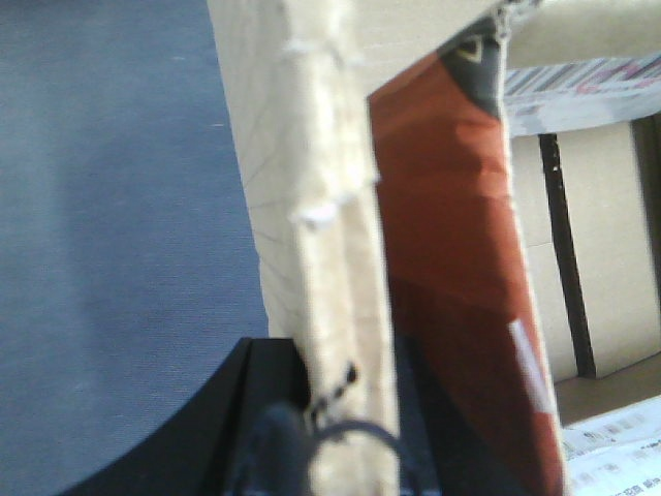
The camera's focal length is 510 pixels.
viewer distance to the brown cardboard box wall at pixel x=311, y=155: 70mm
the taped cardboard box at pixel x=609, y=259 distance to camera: 279mm
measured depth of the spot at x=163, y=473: 67mm
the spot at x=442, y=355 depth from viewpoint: 141mm
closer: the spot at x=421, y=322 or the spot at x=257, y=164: the spot at x=257, y=164
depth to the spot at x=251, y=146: 141mm
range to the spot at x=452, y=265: 130mm
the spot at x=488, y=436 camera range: 127mm
